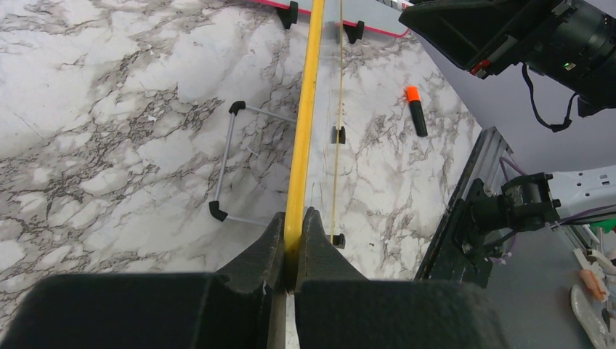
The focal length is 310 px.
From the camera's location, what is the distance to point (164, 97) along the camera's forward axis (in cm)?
35.5

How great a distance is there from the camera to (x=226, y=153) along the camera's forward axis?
1.224 feet

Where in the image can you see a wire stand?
(224, 163)

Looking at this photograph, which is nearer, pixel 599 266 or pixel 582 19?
pixel 582 19

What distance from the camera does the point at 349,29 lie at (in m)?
0.586

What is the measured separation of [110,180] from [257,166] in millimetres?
159

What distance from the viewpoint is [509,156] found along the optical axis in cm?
81.3

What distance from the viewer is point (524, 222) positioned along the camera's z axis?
1.697 ft

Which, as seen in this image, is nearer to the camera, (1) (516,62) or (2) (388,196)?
(1) (516,62)

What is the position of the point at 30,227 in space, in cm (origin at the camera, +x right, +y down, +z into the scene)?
(-23.2, 4.0, 25.7)

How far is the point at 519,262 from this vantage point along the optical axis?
66.5 cm

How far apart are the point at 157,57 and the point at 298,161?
1.076ft

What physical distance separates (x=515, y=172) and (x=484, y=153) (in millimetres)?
147

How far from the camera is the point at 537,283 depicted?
0.682m

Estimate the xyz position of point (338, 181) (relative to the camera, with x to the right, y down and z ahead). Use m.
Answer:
(0.041, 0.005, 0.462)

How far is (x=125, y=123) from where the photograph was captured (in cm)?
32.3

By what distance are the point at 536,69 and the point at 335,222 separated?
0.279 metres

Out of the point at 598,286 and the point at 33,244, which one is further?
the point at 598,286
